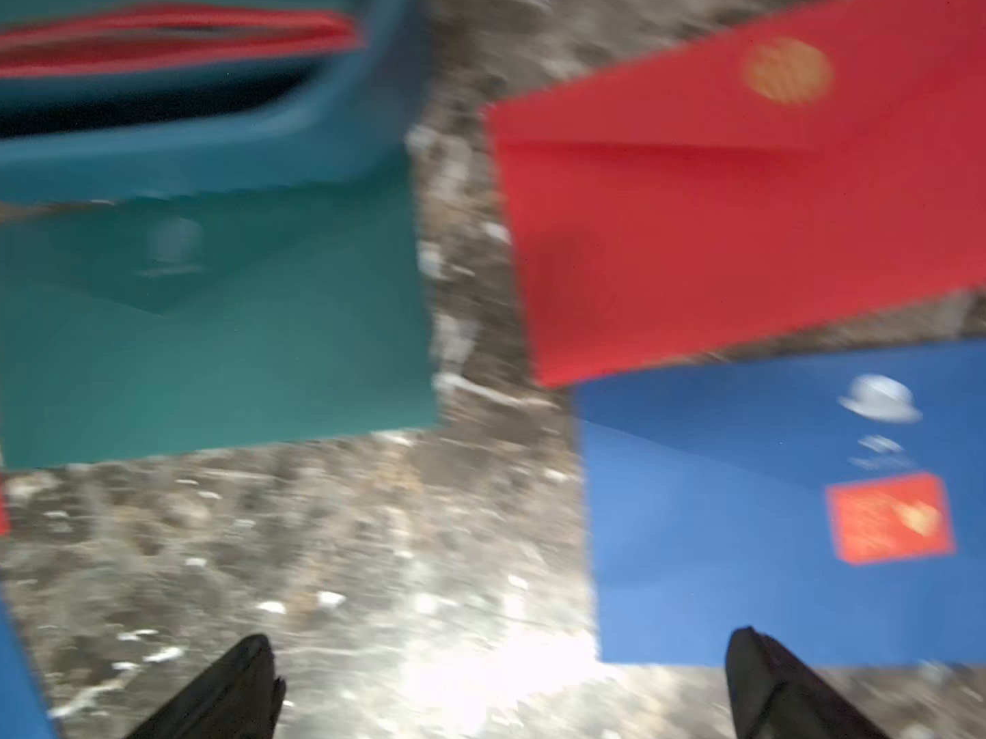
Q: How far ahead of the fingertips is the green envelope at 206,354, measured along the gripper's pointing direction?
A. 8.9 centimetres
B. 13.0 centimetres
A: B
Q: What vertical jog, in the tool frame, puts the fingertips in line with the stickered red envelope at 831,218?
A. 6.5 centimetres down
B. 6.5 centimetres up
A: B
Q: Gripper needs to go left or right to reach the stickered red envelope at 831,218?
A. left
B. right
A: B
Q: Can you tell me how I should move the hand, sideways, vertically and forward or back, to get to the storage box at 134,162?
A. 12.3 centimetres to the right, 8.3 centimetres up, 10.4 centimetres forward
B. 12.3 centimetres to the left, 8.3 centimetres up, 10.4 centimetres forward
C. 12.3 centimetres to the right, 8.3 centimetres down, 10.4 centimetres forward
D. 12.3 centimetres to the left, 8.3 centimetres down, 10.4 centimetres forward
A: B
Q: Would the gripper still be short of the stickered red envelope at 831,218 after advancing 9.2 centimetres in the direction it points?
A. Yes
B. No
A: A
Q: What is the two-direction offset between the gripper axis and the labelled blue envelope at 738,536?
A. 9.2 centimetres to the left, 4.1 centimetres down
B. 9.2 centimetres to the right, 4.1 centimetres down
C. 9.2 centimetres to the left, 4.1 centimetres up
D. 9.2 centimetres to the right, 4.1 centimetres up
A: B
